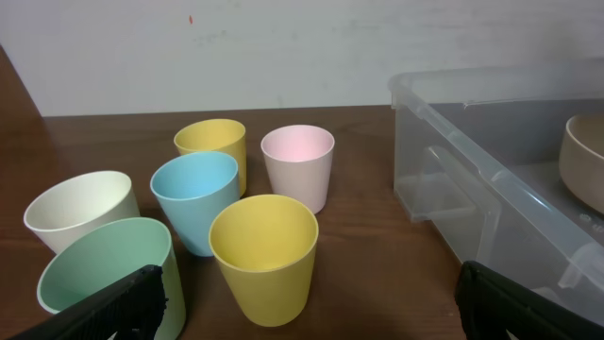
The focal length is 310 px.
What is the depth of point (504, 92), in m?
0.34
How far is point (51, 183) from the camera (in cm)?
41.4
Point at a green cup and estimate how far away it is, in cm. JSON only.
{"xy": [128, 245], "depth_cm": 23.3}
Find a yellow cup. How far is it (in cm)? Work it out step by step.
Position in the image: (265, 228)
Edge pixels: (245, 198), (301, 310)
Size in the image = √((301 - 245)² + (310 - 198)²) = 125 px
True size ≈ 9.7 cm
Distance from the camera = focal length × true size / size in the image = 310 × 9.7 / 125 = 24.1 cm
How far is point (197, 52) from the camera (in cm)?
53.5
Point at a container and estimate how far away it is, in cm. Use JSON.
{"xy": [466, 151], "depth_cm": 20.6}
